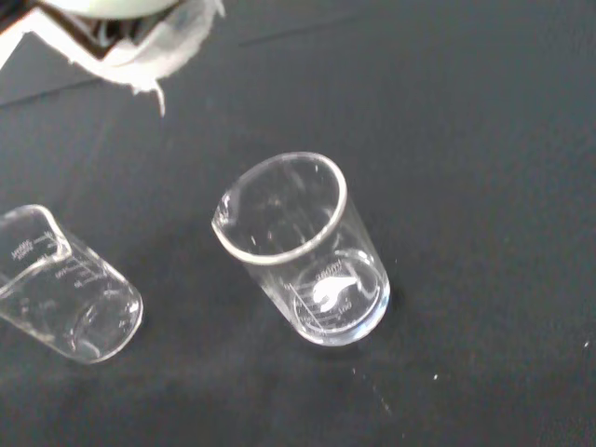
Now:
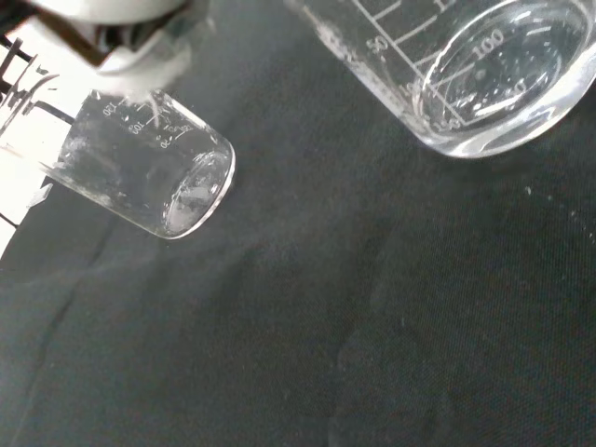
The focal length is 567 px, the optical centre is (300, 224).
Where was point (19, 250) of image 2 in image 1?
out of view
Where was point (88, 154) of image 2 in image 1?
[45, 305]
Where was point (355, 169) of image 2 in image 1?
[248, 335]
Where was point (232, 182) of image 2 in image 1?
[141, 322]
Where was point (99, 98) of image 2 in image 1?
[65, 268]
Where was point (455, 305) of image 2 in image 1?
[318, 434]
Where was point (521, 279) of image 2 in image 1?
[352, 422]
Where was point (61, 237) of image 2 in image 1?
out of view
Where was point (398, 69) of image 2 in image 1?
[301, 309]
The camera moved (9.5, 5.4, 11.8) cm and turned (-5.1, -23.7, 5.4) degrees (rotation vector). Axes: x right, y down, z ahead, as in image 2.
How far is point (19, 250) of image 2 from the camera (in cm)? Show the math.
In image 1: out of view, so can't triangulate
Depth by eye ~ 49.4 cm
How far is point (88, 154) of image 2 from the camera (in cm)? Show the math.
In image 1: (45, 305)
Lens distortion: small
Corrected for the turn = (45, 305) rotated by (5.1, 23.7, -5.4) degrees = (301, 260)
Shift in x = 301 - 88 = 213 px
Pixels from centre = 301 - 300 = 1 px
Depth = (focal length * move right - pixels from centre * move ahead) / shift = (567 * 9.5 - 1 * 11.8) / 213 = (5386.5 - 11.8) / 213 = 5374.7 / 213 = 25.2 cm
